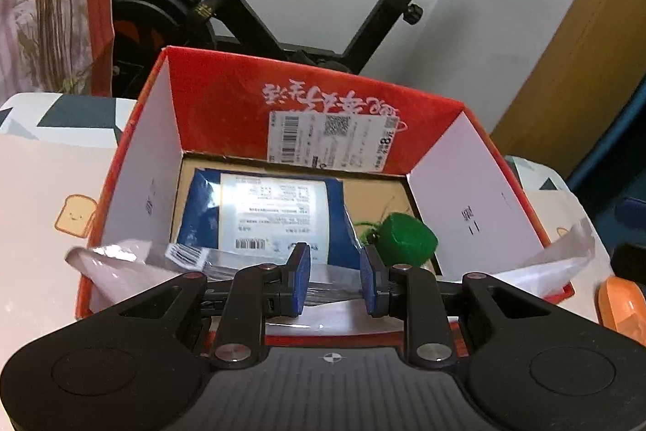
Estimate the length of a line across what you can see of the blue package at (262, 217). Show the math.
Actual size ≈ 14.0 cm
Edges: (183, 211), (351, 224)
Apparent size = √((351 − 183)² + (224 − 211)²) = 169 px
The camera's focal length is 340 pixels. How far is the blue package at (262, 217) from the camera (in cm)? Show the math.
Depth = focal length × actual size ÷ apparent size = 340 × 14.0 ÷ 169 = 28.2 cm
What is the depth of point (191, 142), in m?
0.314
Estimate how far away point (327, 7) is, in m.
0.991
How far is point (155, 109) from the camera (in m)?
0.225
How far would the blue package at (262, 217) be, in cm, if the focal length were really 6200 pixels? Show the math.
Depth = focal length × actual size ÷ apparent size = 6200 × 14.0 ÷ 169 = 513.6 cm
